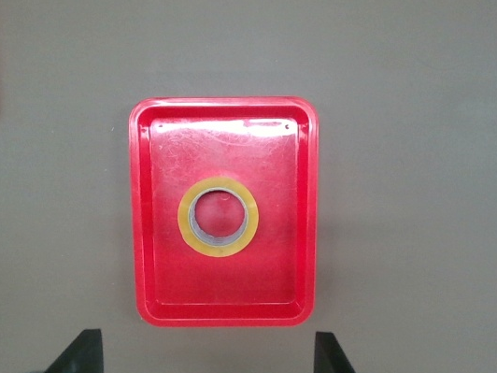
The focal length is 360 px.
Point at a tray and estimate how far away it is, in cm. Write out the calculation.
Location: (146, 263)
Edge pixels: (223, 98), (223, 326)
Span in pixels = 326 − 98 = 228 px
Physical span ≈ 33.1 cm
Distance from the camera = focal length × physical span ÷ span in pixels = 360 × 33.1 ÷ 228 = 52.3 cm
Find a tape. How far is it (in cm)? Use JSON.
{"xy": [218, 218], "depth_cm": 54.7}
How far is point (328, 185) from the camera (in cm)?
54.2
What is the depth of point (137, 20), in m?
0.513
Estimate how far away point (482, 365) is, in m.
0.578
